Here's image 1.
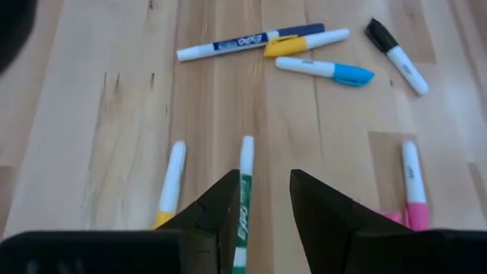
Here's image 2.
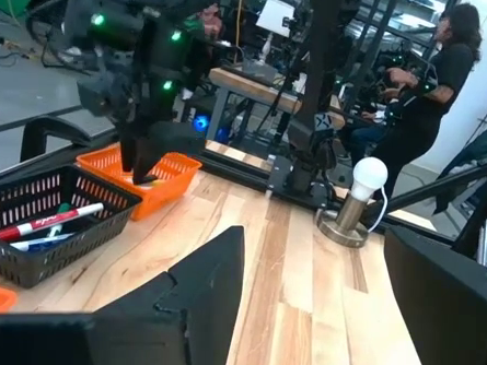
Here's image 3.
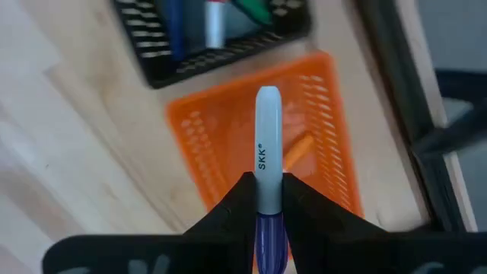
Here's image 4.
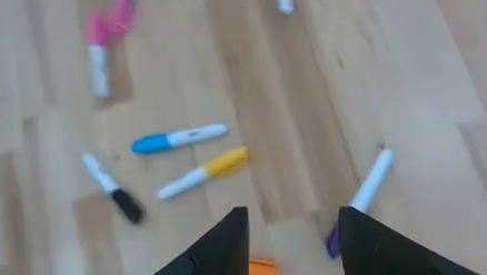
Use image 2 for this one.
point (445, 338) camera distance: 7.1 centimetres
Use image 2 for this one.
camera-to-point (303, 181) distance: 68.5 centimetres
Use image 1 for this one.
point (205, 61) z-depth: 21.1 centimetres
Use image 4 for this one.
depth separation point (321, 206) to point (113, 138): 7.4 centimetres
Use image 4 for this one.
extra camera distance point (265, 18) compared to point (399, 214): 6.3 centimetres
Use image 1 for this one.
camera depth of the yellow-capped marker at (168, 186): 16.8 centimetres
